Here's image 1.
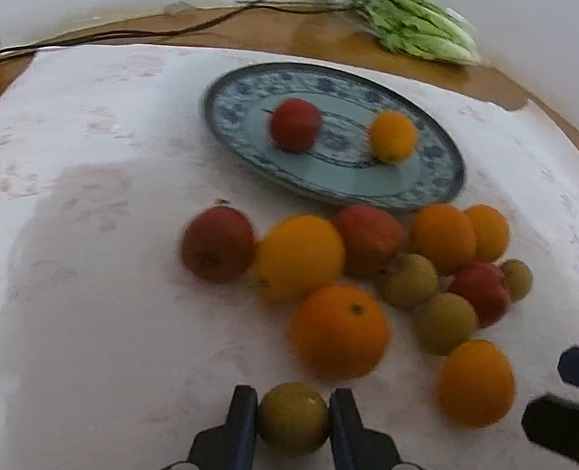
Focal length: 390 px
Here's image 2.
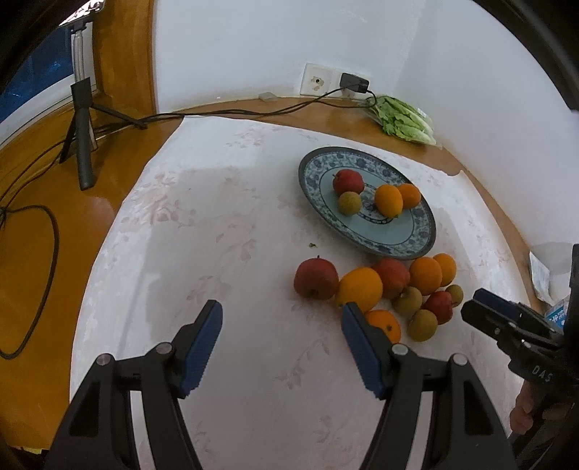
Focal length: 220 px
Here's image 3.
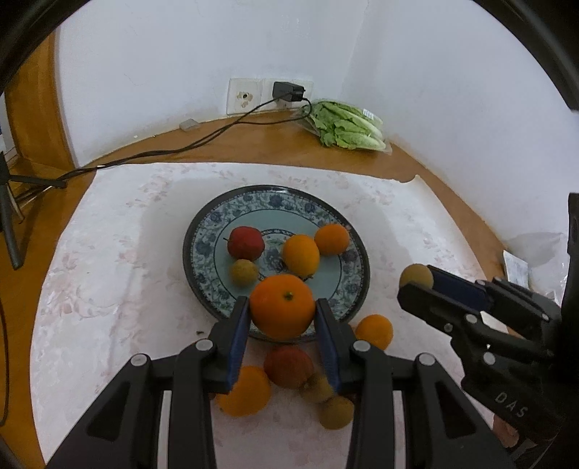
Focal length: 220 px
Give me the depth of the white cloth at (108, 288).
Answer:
153 millimeters
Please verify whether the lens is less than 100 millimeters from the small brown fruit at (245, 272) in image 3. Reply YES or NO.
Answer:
NO
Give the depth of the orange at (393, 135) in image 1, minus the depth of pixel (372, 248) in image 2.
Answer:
41 millimeters
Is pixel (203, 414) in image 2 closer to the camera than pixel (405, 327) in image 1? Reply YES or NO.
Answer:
YES
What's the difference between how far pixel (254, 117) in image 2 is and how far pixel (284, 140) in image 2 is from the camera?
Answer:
44 millimeters
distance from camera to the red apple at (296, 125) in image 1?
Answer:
213 millimeters
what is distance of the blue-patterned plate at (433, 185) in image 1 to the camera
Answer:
234 millimeters
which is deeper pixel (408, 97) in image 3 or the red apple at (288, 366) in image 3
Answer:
pixel (408, 97) in image 3
